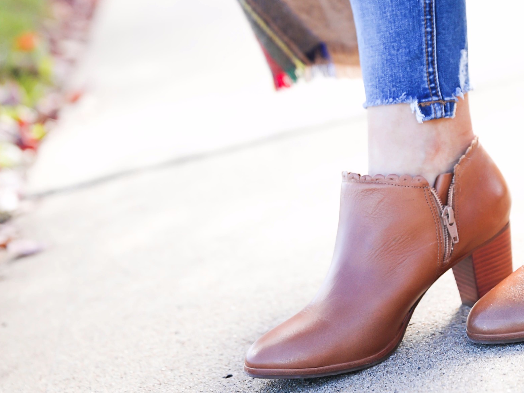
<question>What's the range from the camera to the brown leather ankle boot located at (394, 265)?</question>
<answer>106.7 cm.</answer>
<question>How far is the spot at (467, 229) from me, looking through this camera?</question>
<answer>109.7 cm.</answer>
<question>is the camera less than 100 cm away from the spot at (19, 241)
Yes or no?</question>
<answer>No.</answer>
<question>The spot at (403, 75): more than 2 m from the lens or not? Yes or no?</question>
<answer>No.</answer>
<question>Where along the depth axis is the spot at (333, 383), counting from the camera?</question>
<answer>105.7 cm.</answer>
